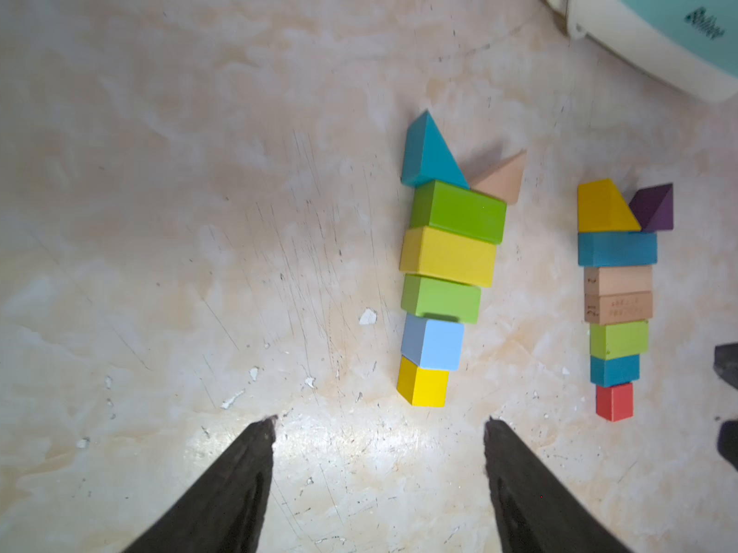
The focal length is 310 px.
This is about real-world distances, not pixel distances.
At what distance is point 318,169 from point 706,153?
453mm

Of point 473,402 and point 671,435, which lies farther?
point 671,435

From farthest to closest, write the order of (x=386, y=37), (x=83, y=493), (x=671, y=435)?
1. (x=671, y=435)
2. (x=386, y=37)
3. (x=83, y=493)

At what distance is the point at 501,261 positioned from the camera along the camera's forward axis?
0.25m

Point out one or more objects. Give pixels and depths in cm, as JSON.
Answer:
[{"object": "tan wedge", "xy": [503, 178], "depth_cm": 21.6}, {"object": "yellow cube", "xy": [423, 384], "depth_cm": 20.5}, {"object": "teal wedge", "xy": [428, 153], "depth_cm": 19.5}, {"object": "purple wedge", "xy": [656, 208], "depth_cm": 27.6}, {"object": "red cube", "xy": [615, 402], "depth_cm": 28.5}]

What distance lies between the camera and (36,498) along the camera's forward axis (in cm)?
16.4

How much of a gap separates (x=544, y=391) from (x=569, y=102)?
0.801ft

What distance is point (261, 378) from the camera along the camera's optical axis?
0.643 ft

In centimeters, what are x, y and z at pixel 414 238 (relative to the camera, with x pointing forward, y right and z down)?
(20.6, 3.1, -2.4)

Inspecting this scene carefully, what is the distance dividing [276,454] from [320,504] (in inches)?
1.85

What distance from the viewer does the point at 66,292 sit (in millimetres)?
162

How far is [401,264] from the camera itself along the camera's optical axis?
219mm

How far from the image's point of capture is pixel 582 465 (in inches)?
11.60

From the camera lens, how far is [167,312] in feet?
0.58

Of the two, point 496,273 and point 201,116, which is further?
point 496,273

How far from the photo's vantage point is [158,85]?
0.560ft

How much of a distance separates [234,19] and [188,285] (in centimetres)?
15.1

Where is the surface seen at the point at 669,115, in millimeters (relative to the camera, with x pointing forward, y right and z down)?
(320, 323, -163)
